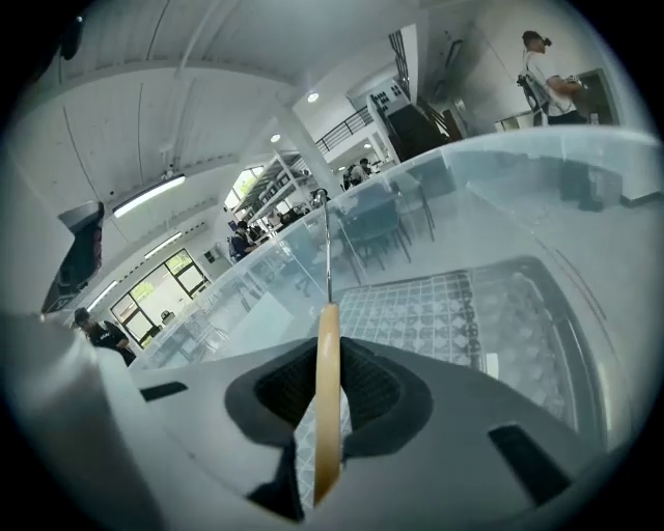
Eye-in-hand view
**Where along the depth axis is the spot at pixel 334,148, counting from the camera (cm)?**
665.2 cm

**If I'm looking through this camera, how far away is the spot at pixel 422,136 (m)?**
3.460 m

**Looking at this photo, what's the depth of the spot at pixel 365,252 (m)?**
0.458 m

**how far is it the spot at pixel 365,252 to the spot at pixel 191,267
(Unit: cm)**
675.7 cm

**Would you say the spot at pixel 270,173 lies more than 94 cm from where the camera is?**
yes

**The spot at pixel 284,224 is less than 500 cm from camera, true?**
yes

